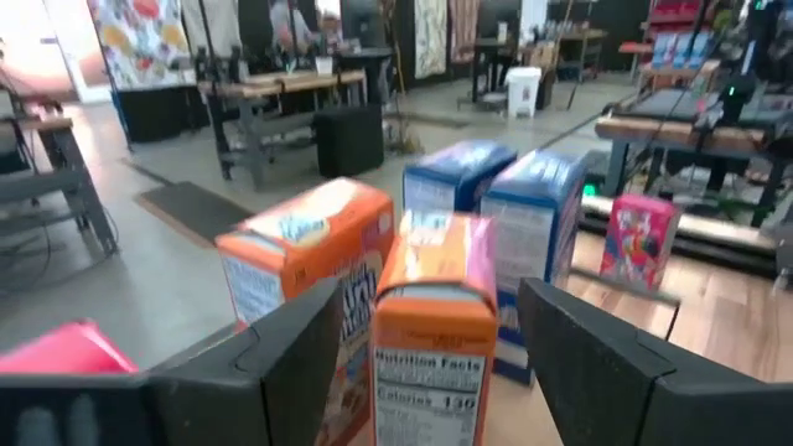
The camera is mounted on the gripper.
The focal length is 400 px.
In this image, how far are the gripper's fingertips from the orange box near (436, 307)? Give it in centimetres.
1.0cm
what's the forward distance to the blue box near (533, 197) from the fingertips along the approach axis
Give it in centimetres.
9.1cm
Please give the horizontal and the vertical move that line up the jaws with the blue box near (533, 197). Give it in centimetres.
right 5.4cm, up 0.2cm
